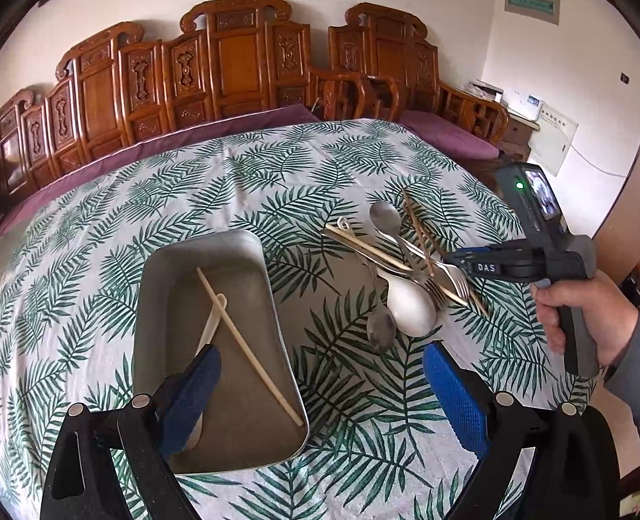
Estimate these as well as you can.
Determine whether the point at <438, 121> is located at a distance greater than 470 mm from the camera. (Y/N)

Y

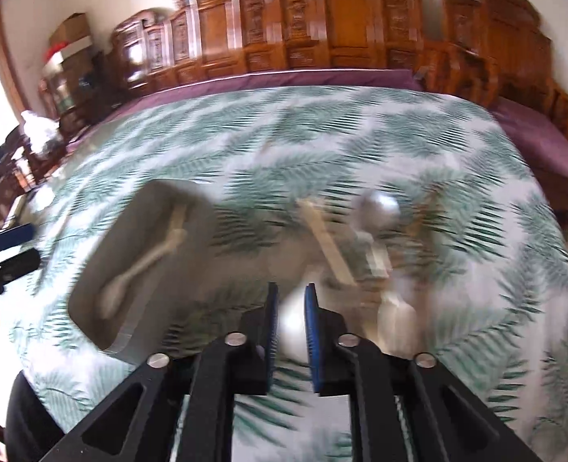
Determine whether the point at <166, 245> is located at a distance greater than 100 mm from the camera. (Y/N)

Y

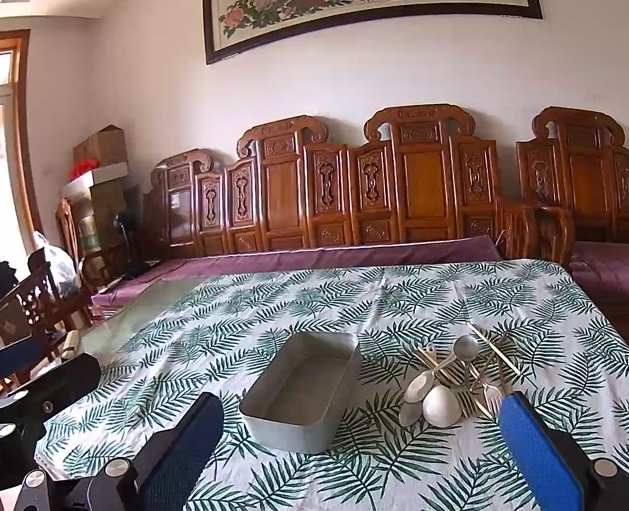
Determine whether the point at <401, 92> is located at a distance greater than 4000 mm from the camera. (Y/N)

N

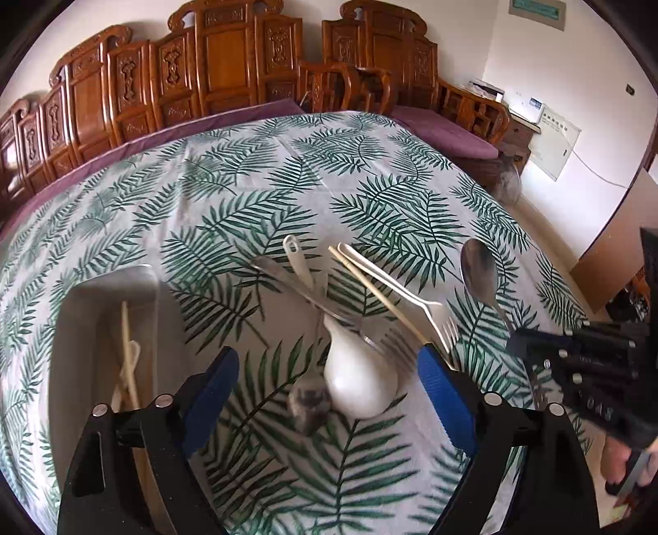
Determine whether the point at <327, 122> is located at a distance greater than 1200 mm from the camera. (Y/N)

N

